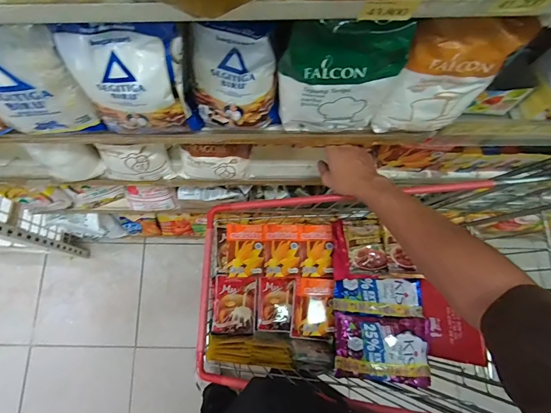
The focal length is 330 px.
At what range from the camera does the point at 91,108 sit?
45.1 cm

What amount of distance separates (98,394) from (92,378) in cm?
6.4

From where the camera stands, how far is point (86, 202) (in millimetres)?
911

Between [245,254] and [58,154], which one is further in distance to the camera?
[245,254]

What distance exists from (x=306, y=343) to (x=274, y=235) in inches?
10.46

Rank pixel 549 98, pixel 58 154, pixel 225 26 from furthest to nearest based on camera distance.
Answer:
pixel 58 154
pixel 549 98
pixel 225 26

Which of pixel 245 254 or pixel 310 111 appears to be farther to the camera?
pixel 245 254

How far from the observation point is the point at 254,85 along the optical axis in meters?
0.436

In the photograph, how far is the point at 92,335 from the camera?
1.256m

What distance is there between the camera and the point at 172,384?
4.152 ft

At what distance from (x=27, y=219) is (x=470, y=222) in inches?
47.53

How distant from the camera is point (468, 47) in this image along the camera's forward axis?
0.411 meters

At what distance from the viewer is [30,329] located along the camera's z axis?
1.260m

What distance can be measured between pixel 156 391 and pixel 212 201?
867 mm

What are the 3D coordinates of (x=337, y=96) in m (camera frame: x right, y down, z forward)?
(0.077, -0.142, 0.441)

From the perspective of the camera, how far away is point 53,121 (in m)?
0.442

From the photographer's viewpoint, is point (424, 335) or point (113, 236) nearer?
point (424, 335)

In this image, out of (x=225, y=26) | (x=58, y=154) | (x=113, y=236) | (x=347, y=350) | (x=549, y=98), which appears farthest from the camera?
(x=113, y=236)

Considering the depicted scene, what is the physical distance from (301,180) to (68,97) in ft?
1.654

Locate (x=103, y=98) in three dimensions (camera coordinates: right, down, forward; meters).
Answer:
(-0.221, -0.139, 0.402)

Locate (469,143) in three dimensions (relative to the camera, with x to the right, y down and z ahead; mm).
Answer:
(335, -112, 636)

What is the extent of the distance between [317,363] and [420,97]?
584 millimetres

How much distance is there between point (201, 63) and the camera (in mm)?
413
